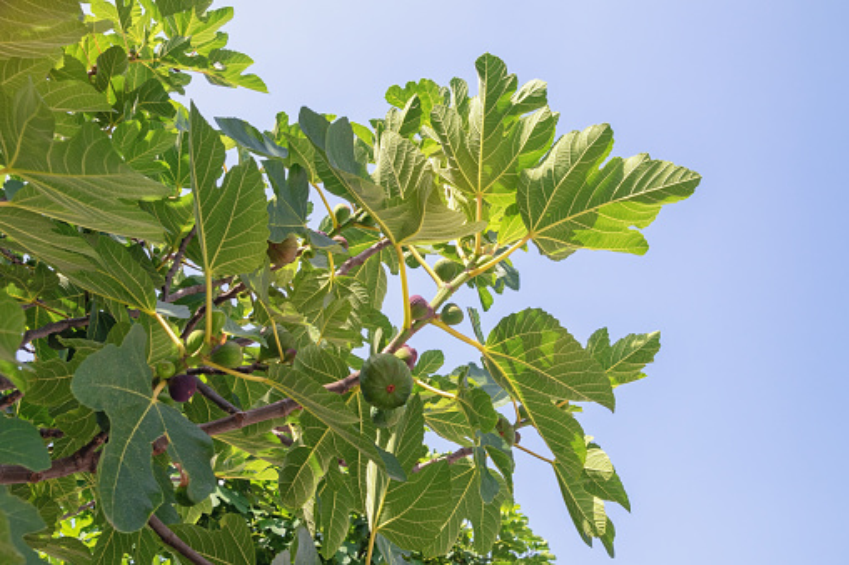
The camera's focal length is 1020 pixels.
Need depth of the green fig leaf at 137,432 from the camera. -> 76.9 cm
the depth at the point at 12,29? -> 75.3 cm
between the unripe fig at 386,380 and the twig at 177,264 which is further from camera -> the twig
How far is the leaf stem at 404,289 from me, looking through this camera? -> 89.1 cm
